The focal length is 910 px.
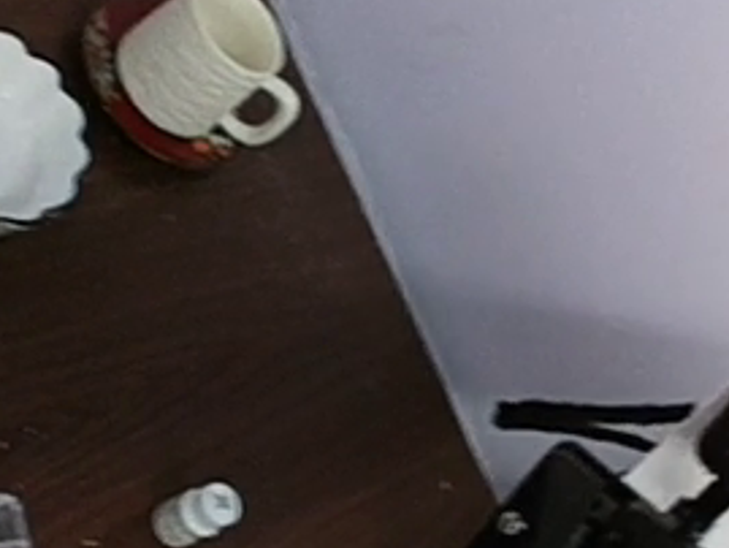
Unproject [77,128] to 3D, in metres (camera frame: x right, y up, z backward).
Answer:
(-0.181, 0.094, -0.557)

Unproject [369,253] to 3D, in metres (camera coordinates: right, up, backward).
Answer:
(0.005, 0.019, -0.839)

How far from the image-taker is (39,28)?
627mm

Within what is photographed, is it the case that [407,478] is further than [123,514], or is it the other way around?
[407,478]

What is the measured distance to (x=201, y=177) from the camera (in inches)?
27.52

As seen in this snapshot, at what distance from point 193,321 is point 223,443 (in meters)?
0.088

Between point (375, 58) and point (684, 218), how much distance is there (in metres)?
0.345

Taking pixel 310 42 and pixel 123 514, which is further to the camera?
pixel 310 42

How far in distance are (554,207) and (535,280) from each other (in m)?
0.072

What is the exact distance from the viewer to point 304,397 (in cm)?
68.8

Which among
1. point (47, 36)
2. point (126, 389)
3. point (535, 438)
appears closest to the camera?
point (126, 389)

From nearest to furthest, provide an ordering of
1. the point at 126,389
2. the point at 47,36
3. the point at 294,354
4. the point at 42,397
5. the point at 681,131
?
the point at 42,397 → the point at 126,389 → the point at 47,36 → the point at 294,354 → the point at 681,131

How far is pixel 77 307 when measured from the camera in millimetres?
556

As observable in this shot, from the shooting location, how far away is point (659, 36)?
754mm

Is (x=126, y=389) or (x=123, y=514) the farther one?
(x=126, y=389)

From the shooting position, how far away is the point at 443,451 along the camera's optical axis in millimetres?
800

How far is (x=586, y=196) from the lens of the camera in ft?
2.660

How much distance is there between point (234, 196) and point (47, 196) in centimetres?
22.2

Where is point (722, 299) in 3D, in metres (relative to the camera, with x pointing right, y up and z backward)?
(0.311, -0.017, -0.754)

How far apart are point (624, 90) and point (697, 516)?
578 millimetres

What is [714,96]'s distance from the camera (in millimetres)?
737

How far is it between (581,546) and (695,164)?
574 mm

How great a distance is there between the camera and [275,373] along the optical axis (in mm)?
675
